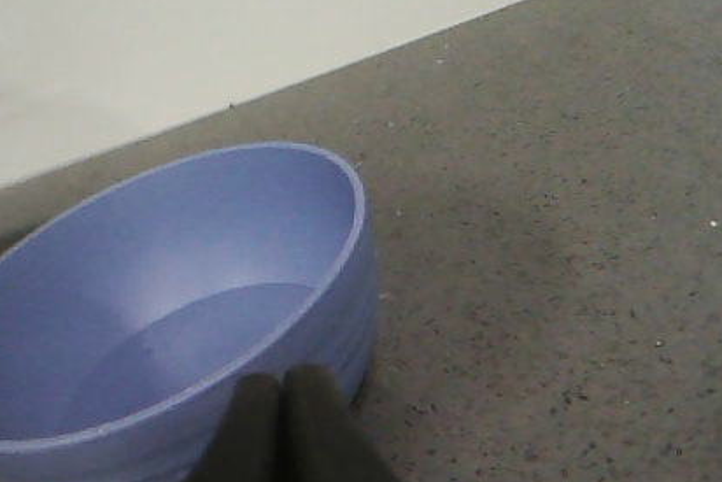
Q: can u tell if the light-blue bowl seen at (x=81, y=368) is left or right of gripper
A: Left.
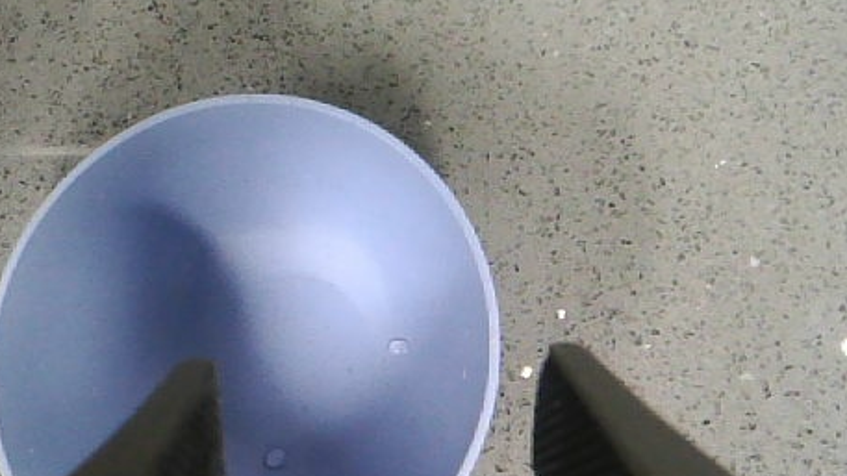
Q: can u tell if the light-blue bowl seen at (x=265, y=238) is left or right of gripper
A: Left.
